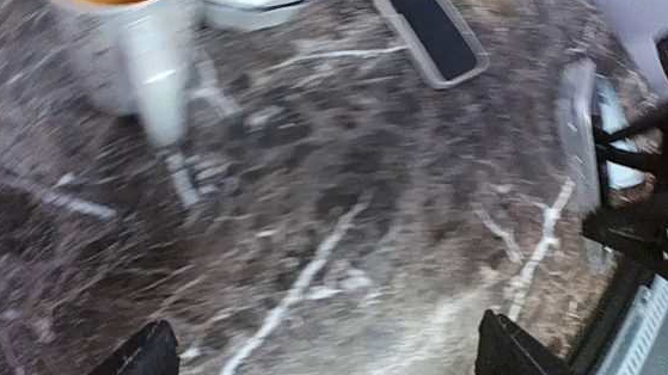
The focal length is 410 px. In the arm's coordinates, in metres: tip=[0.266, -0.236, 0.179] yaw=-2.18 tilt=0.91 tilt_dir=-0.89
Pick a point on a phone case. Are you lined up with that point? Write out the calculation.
Phone case: at (420, 57)
Spot straight below the gripper: (239, 323)
Gap right in the picture ~ 0.150 m
Gap up in the picture ~ 0.224 m
Picture right, in the arm's axes = (cos(yaw), sin(yaw)) = (cos(-2.18), sin(-2.18)) = (-0.572, -0.820)
Picture up, in the arm's axes = (-sin(yaw), cos(yaw)) = (0.820, -0.572)
Move = gap right * picture right + gap up * picture up = 0.150 * (-0.572, -0.820) + 0.224 * (0.820, -0.572) = (0.098, -0.251) m
Goal = tip + move = (0.266, -0.236) + (0.098, -0.251) = (0.364, -0.487) m
Distance to move = sqrt(0.098**2 + (-0.251)**2) = 0.269 m
Lined up (within 0.02 m)? 0.269 >= 0.02, so no
